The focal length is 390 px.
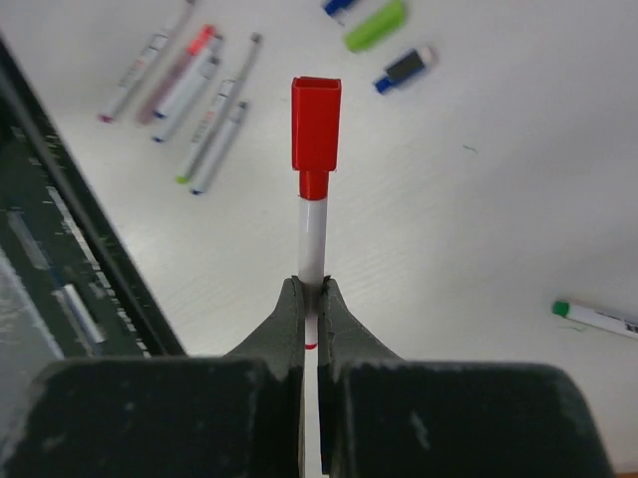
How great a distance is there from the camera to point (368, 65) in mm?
262

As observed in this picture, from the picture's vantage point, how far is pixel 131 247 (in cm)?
37.1

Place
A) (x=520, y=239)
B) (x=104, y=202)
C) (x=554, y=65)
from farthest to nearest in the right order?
(x=104, y=202)
(x=520, y=239)
(x=554, y=65)

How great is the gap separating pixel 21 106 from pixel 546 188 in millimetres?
482

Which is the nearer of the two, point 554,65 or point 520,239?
point 554,65

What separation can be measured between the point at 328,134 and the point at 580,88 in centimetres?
20.1

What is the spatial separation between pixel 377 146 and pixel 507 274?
0.408 feet

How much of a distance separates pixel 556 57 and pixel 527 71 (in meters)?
0.016

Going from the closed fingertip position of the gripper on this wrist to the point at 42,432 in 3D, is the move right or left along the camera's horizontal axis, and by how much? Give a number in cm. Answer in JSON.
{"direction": "left", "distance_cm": 2.0}

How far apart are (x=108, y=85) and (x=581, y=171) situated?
373mm

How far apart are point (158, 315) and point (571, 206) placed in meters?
0.357

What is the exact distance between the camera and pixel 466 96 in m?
0.247

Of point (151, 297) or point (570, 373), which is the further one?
point (151, 297)

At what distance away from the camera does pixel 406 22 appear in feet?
0.817

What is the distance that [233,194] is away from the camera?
1.047ft

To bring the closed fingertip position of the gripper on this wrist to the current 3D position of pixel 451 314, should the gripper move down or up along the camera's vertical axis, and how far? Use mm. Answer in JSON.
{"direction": "down", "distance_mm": 37}

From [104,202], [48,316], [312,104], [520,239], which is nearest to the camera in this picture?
[312,104]

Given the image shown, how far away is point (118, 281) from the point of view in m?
0.394

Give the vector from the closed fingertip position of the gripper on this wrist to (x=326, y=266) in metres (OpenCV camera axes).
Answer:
(0.008, 0.004, 0.156)

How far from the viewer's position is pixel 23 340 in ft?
1.483

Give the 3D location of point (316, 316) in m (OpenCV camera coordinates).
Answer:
(-0.001, 0.020, 0.104)

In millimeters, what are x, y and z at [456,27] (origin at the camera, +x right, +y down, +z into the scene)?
(85, -133, 240)

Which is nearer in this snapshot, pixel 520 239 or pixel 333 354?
pixel 333 354

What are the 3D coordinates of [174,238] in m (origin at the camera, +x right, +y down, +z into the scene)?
(-0.130, -0.002, 0.350)

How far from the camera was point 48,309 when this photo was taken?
1.390ft

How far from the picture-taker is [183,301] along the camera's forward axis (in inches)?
14.27

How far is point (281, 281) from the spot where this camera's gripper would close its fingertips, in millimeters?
176
